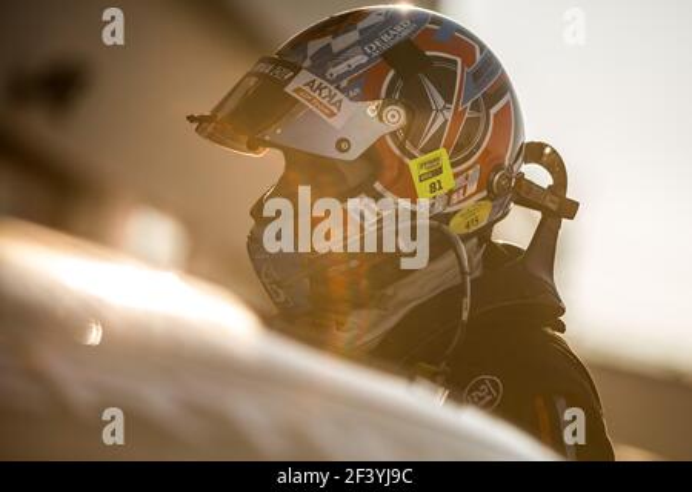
The z-distance from the camera to the number 81 sticker located at (432, 174) is 1.3 metres.
The camera sees the helmet visor located at (296, 114) at a depth of 1.3 metres.
In camera coordinates, the black racing suit located at (508, 357) has a depth of 1.3 metres.
